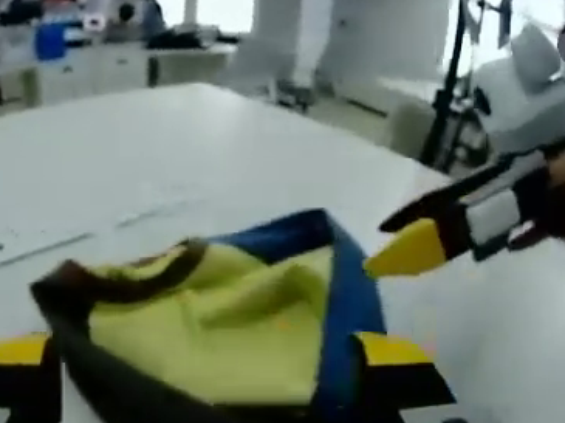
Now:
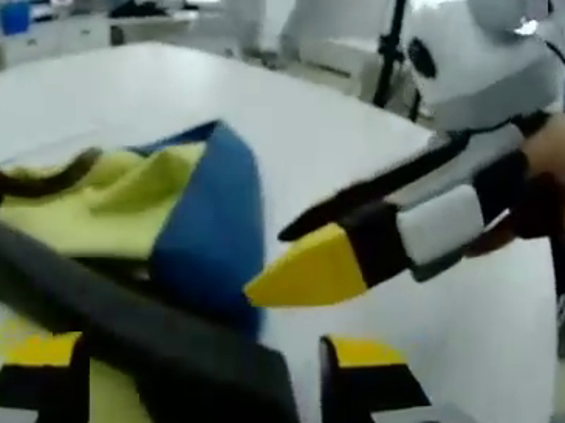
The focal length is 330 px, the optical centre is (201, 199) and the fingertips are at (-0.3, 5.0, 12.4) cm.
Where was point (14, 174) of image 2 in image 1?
[106, 274]
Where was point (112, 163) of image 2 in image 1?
[218, 260]
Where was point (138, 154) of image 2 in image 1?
[246, 251]
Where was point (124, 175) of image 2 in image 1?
[238, 280]
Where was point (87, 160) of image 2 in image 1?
[192, 258]
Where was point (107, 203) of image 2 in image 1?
[223, 316]
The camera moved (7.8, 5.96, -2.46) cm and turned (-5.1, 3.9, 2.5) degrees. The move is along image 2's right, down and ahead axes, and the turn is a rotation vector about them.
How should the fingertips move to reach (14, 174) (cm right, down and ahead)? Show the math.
In image 1: (106, 274)
Lens distortion: too large to triangulate
Depth ~ 25.2 cm
Right of the camera ~ -16.2 cm
Down from the camera ~ -2.2 cm
Offset = (right, down, depth) - fingertips = (-16.2, -2.2, 25.2) - (-0.3, 5.0, 12.4) = (-15.9, -7.2, 12.8) cm
Would closing now pinch that exact spot? no
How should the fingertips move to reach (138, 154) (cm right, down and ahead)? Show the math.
In image 1: (246, 251)
Lens distortion: small
Without the rotation = (246, 251) rotated by (5.1, -3.9, -2.5) degrees = (225, 219)
Shift in x = 225 - 138 = 87 px
Pixels from centre = 225 - 201 = 24 px
Depth = (focal length * move right - pixels from centre * move ahead) / shift = (330 * 7.8 - 24 * (-2.46)) / 87 = (2574 - (-59.04)) / 87 = 2633.04 / 87 = 30.3 cm
Right of the camera ~ -5.9 cm
Down from the camera ~ -4.2 cm
Offset = (right, down, depth) - fingertips = (-5.9, -4.2, 30.3) - (-0.3, 5.0, 12.4) = (-5.6, -9.2, 17.9) cm
Would closing now pinch that exact spot? no
